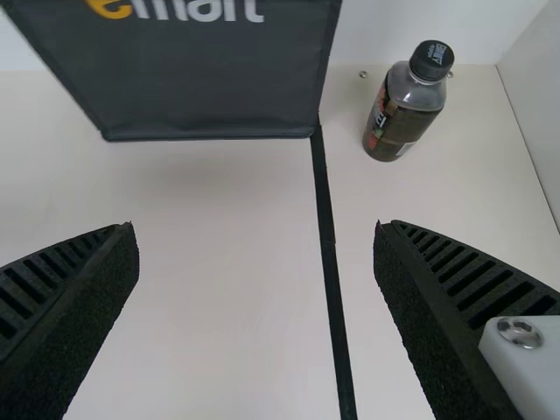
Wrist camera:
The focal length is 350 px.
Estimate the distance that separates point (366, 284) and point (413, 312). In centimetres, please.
33.5 centimeters
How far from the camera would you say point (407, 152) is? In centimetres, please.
48.1 centimeters
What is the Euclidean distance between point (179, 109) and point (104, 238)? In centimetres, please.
36.3 centimeters
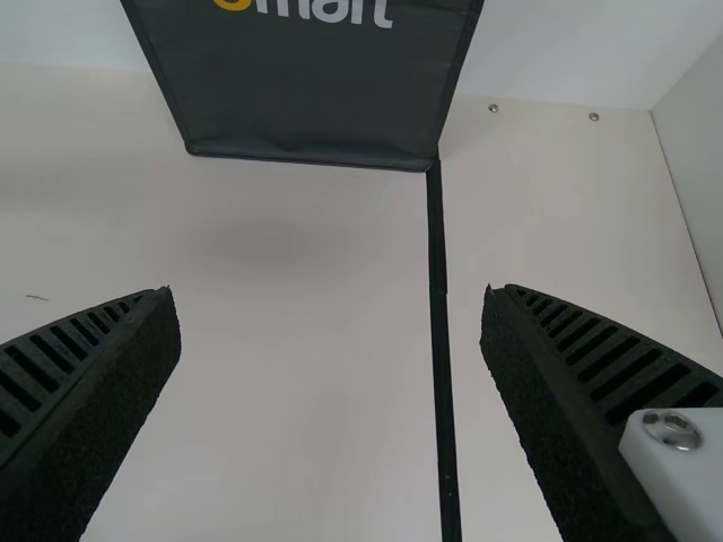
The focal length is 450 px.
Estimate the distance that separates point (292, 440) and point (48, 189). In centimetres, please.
39.0 centimeters
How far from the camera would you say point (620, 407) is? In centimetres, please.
7.1 centimeters
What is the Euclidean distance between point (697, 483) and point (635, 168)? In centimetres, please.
61.2 centimeters
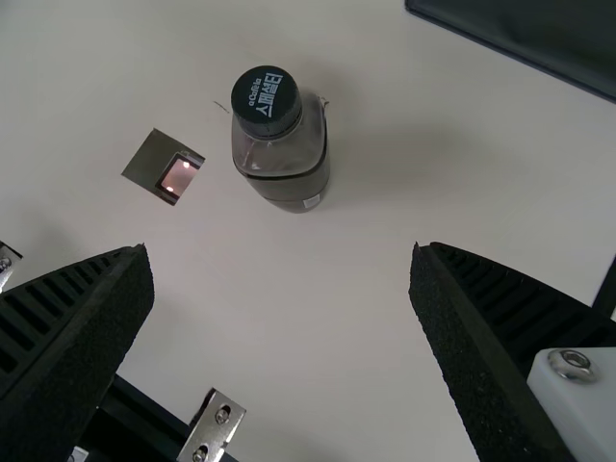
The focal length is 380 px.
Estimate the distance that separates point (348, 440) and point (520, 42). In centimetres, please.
40.5 centimeters
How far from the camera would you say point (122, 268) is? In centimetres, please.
9.9 centimeters
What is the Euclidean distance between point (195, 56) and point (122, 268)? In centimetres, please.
37.4 centimeters
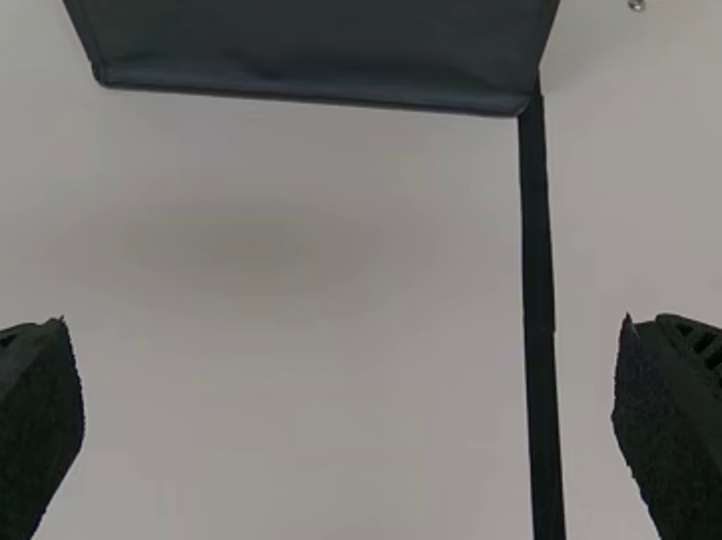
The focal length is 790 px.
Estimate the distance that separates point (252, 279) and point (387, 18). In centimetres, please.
17.7 centimeters
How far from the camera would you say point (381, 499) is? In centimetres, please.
41.7 centimeters
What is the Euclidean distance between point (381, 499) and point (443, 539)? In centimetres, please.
3.9 centimeters
